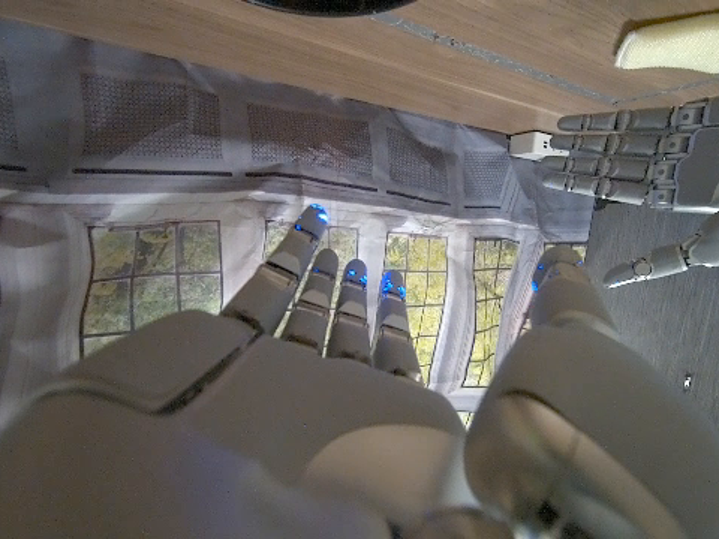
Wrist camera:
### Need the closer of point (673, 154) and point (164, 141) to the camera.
Point (673, 154).

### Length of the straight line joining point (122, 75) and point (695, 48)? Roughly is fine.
Approx. 688 mm.

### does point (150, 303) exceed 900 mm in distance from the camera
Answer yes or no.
No.

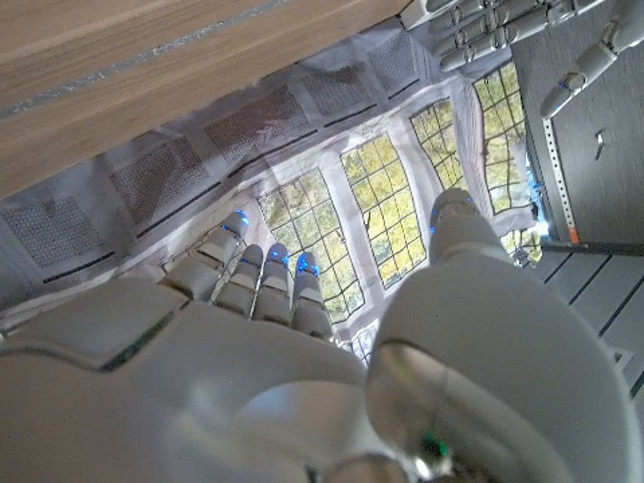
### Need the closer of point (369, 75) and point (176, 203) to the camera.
Point (176, 203).

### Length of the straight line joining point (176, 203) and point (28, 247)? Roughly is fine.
Approx. 262 mm.

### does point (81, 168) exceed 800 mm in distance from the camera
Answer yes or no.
No.

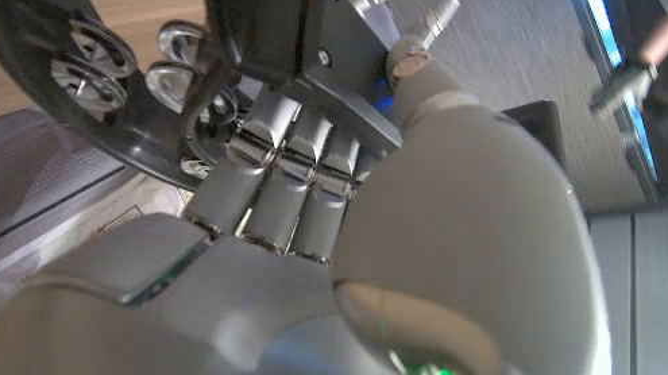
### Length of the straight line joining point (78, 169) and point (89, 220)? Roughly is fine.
Approx. 78 mm.

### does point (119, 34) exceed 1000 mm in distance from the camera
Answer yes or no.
No.

